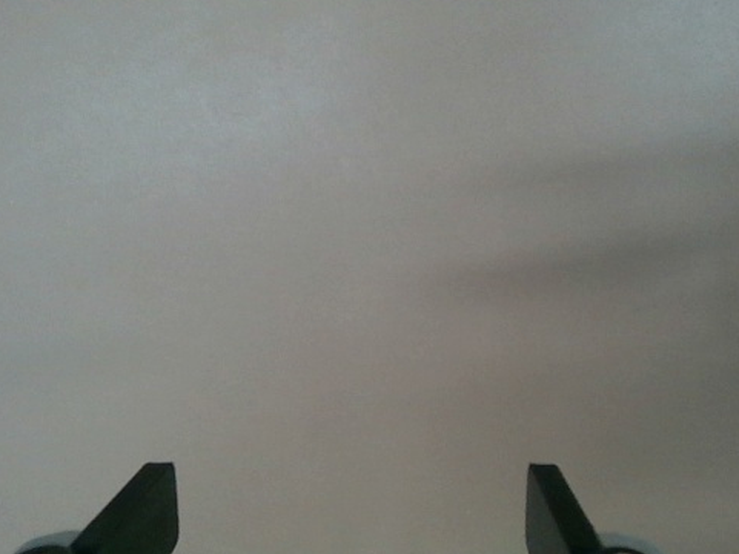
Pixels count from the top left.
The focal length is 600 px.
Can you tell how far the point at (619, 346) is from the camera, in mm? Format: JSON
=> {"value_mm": 575}
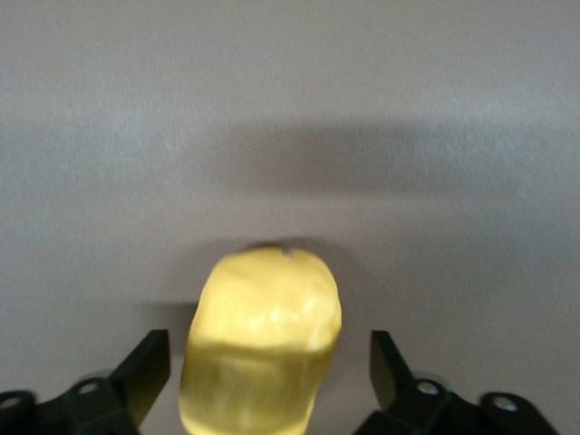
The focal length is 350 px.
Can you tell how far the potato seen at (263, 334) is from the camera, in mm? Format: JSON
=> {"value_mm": 129}
